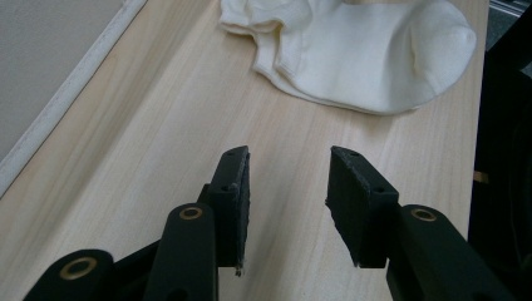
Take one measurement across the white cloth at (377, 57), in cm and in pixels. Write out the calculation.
Real span: about 12.0 cm
Edges: (256, 57), (469, 57)
Span in the image = 469 - 256 = 213 px
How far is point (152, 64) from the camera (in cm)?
17.2
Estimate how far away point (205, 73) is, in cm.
17.4
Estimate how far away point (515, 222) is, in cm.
22.4
